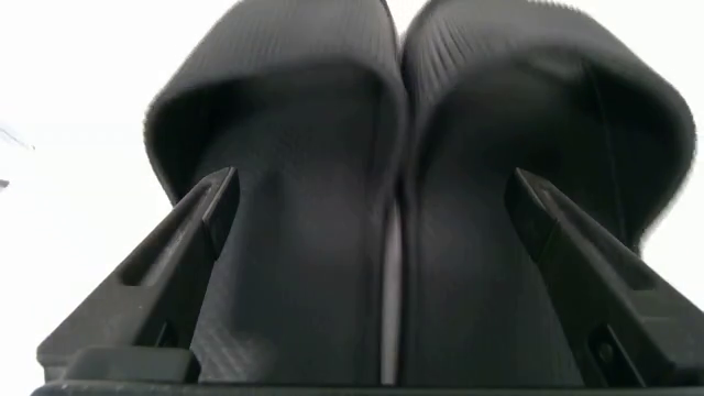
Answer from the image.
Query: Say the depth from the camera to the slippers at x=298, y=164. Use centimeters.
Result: about 14.7 cm
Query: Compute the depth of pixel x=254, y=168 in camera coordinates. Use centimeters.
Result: about 14.7 cm
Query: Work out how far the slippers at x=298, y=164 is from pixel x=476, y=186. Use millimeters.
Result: about 72 mm
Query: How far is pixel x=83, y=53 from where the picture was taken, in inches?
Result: about 18.2 in
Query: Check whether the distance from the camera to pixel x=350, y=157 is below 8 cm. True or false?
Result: false
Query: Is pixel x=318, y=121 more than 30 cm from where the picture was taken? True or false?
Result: false
